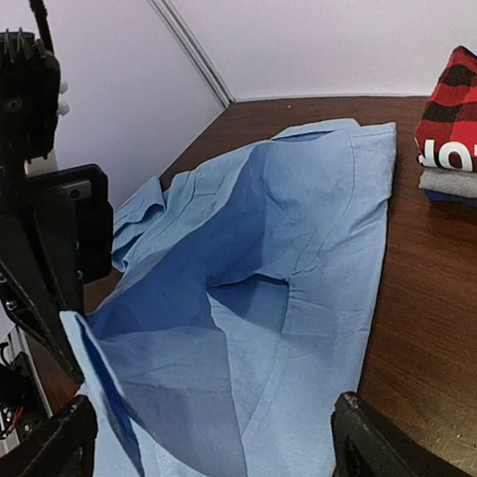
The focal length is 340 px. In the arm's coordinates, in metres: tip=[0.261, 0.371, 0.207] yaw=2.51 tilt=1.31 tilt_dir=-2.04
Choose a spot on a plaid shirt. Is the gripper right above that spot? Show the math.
Plaid shirt: pixel (473, 99)
Where the gripper would land: (346, 469)
Offset right in the image ≈ 0.242 m
Offset up in the image ≈ 0.235 m
Image right, in the arm's axes = (cos(yaw), sin(yaw)) = (cos(2.51), sin(2.51)) = (-0.807, 0.590)
Image up, in the arm's axes = (-sin(yaw), cos(yaw)) = (-0.590, -0.807)
Move = offset right × image right + offset up × image up = 0.242 × (-0.807, 0.590) + 0.235 × (-0.590, -0.807) = (-0.334, -0.047) m
Target = tip + move = (0.261, 0.371) + (-0.334, -0.047) = (-0.073, 0.324) m
Length of the move = √((-0.334)² + (-0.047)²) = 0.337 m
Lined up (within 0.02 m)? 0.337 ≥ 0.02, so no
